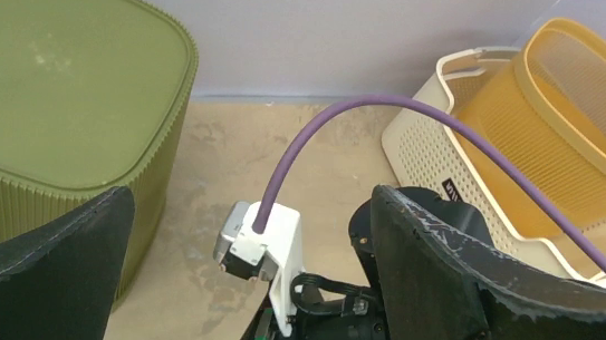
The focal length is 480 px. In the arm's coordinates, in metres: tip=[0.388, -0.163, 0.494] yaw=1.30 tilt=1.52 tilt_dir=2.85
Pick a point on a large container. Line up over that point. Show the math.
Large container: at (22, 85)
Where the gripper would land: (153, 336)
Gap right in the image ≈ -0.119 m
Gap up in the image ≈ 0.157 m
Image right, in the arm's axes = (cos(yaw), sin(yaw)) = (cos(1.30), sin(1.30)) = (0.267, 0.964)
Image up, in the arm's axes = (-sin(yaw), cos(yaw)) = (-0.964, 0.267)
Move = gap right * image right + gap up * image up = -0.119 * (0.267, 0.964) + 0.157 * (-0.964, 0.267) = (-0.183, -0.073) m
Target = tip + move = (0.388, -0.163) + (-0.183, -0.073) = (0.205, -0.236) m
Distance to move = sqrt((-0.183)^2 + (-0.073)^2) = 0.197 m
Already lined up (within 0.02 m)? 0.197 >= 0.02, so no
